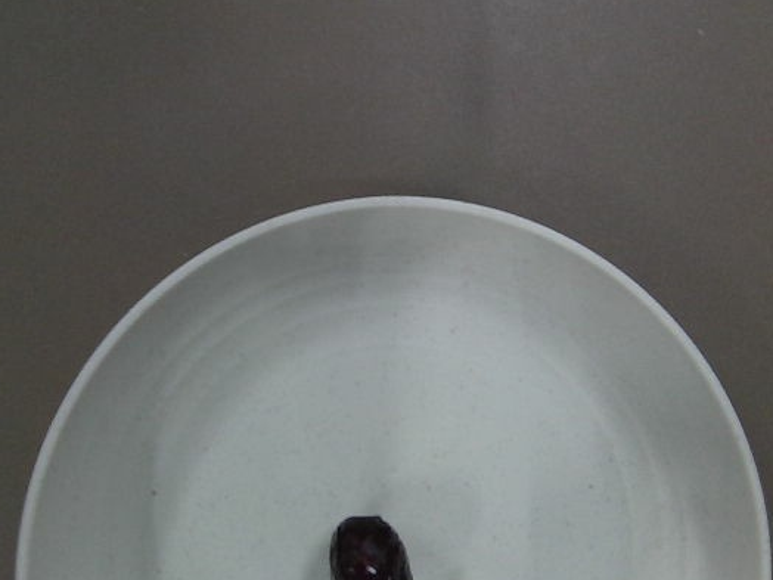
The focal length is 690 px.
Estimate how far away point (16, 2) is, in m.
0.231
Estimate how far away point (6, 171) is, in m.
0.228
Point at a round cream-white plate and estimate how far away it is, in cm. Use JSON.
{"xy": [251, 382], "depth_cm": 21.8}
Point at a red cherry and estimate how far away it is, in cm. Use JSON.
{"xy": [372, 567], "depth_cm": 19.9}
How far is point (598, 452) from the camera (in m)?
0.220
